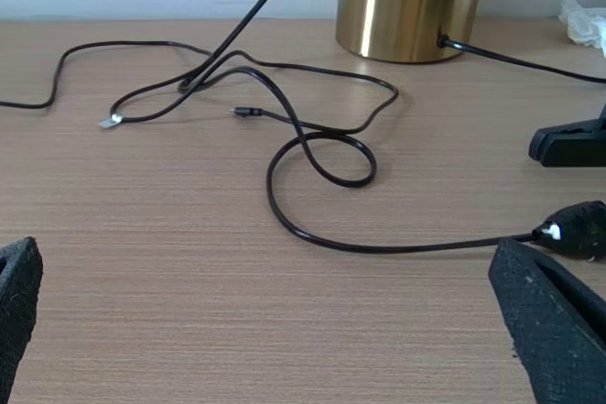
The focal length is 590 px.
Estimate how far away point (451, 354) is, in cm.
27.2
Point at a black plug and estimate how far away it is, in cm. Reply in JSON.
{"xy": [581, 230], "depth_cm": 31.1}
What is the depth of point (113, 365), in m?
0.272
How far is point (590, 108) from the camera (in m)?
0.443
